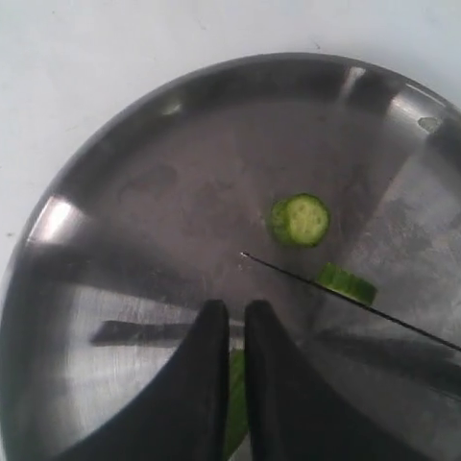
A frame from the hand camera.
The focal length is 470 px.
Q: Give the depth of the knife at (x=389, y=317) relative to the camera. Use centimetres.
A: ~23.0 cm
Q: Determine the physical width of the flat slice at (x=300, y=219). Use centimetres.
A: ~2.9 cm
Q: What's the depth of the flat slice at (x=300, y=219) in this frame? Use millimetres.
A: ~214 mm
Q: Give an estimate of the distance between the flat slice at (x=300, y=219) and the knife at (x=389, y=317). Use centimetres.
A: ~6.8 cm
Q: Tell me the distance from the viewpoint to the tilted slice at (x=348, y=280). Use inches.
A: ~8.9 in
